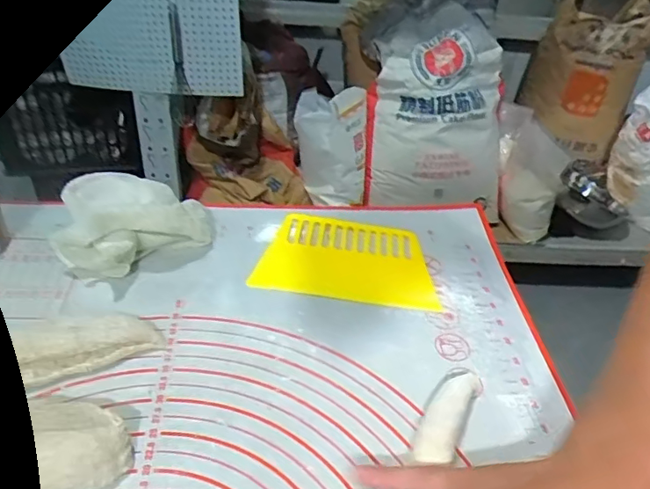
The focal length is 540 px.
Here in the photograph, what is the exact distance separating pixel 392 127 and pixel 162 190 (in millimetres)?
1029

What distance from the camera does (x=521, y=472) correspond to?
0.305m

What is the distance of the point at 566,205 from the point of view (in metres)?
1.587

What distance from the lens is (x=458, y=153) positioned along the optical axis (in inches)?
56.42

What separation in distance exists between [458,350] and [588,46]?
60.48 inches

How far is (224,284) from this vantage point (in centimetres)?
46.7

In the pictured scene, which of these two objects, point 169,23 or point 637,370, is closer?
point 637,370

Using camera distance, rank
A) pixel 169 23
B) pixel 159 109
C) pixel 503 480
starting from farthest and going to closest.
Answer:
pixel 159 109 > pixel 169 23 > pixel 503 480

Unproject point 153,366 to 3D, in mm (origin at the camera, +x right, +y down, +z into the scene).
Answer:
(-124, 88, 393)

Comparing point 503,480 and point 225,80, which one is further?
point 225,80

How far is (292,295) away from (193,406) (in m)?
0.126

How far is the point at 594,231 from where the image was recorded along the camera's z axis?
5.166 feet

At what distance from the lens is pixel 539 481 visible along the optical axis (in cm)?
29.7

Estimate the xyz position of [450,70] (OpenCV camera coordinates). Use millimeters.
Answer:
(309, -429, 1345)

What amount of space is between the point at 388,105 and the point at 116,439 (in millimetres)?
1228

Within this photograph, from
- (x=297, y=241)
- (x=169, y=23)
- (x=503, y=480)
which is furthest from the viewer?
(x=169, y=23)

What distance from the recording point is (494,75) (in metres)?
1.382

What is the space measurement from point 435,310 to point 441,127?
0.990 metres

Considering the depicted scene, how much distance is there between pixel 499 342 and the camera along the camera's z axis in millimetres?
438

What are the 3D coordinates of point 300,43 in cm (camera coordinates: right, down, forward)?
(-7.2, -59.5, 161.2)

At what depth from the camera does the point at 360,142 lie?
1378mm

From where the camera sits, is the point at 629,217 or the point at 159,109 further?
the point at 629,217

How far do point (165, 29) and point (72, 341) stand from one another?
36.77 inches
